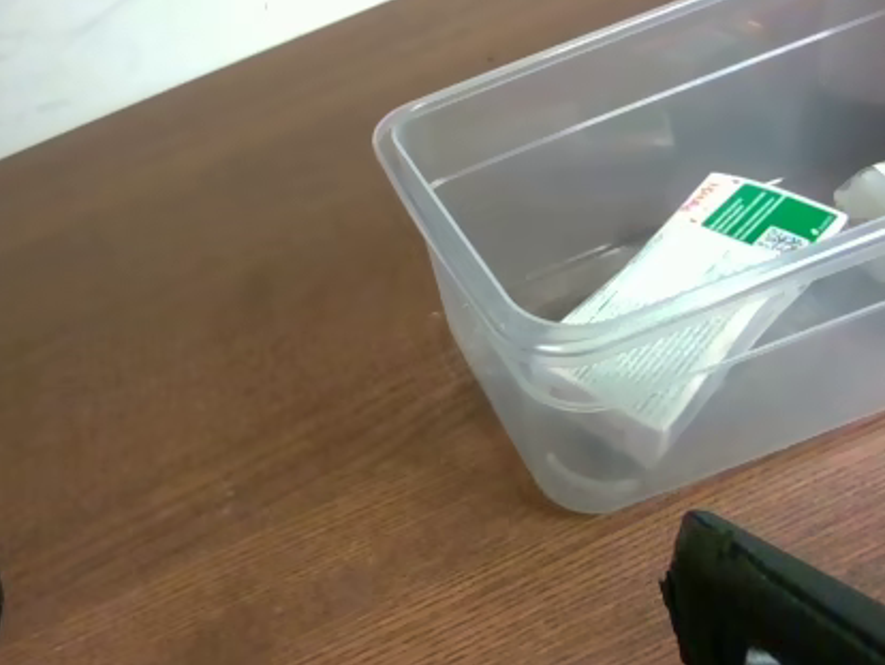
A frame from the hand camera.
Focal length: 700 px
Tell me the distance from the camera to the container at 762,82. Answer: 278 millimetres
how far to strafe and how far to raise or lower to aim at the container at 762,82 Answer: right 171 millimetres / up 31 millimetres
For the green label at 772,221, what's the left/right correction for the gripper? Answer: right 161 millimetres
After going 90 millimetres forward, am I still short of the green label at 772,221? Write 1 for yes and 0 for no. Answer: 1
